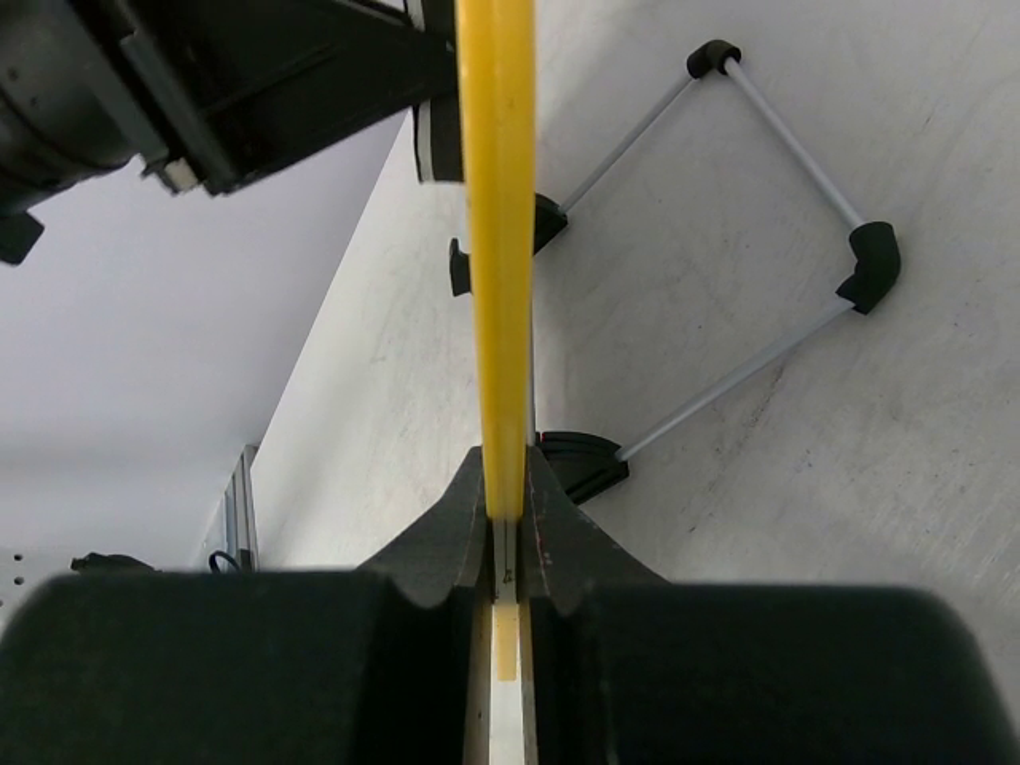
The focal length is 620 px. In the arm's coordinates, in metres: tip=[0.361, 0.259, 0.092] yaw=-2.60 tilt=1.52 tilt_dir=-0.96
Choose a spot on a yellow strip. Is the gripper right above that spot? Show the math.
Yellow strip: pixel (494, 27)
Where the gripper would land: (715, 536)
Offset right in the picture ≈ 0.086 m (measured in the arm's xy plane; from this camera angle, the point appears left of the landing spot)
Offset up in the picture ≈ -0.013 m (measured in the arm's xy plane; from this camera angle, the point appears above the landing spot)
Picture right, in the arm's axes = (cos(yaw), sin(yaw)) = (cos(-2.60), sin(-2.60)) = (-0.857, -0.516)
Picture up, in the arm's axes = (-sin(yaw), cos(yaw)) = (0.516, -0.857)
Move = offset right * picture right + offset up * picture up = 0.086 * (-0.857, -0.516) + (-0.013) * (0.516, -0.857) = (-0.080, -0.033) m
Target = tip + move = (0.361, 0.259) + (-0.080, -0.033) = (0.281, 0.226) m
Length of the move = sqrt((-0.080)^2 + (-0.033)^2) = 0.087 m
Lined up (within 0.02 m)? 0.087 >= 0.02, so no
